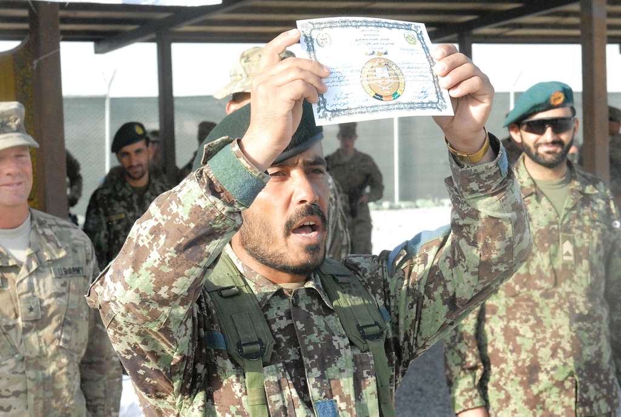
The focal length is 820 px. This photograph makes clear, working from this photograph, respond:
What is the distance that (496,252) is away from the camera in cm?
183

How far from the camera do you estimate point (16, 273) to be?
127 inches

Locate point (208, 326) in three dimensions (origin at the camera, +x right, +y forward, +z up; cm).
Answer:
(-22, 175, -25)

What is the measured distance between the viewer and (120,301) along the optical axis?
4.88ft

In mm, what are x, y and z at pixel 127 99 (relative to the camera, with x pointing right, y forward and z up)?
(-2509, 11195, 1493)

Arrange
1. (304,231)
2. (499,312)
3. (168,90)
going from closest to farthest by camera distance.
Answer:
(304,231) < (499,312) < (168,90)

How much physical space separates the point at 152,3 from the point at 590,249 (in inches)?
92.1

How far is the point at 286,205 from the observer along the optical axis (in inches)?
72.1

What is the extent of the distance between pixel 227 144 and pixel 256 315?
1.46 ft

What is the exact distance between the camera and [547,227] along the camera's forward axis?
3.89m

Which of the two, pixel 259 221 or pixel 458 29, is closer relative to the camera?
pixel 259 221

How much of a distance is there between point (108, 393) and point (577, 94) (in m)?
9.90

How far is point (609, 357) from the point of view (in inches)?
154

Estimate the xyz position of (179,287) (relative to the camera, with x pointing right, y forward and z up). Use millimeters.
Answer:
(-237, 1483, -143)

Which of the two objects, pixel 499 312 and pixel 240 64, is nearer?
pixel 499 312

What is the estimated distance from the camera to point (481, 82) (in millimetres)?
1710

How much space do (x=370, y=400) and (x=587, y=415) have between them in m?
2.28

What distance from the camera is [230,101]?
15.3 feet

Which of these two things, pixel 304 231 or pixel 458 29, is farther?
pixel 458 29

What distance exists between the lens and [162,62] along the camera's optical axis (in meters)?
7.32

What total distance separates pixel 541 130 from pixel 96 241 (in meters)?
3.37

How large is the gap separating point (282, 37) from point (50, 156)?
3.20 metres

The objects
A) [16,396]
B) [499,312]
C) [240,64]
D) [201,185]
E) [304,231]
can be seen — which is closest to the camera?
[201,185]
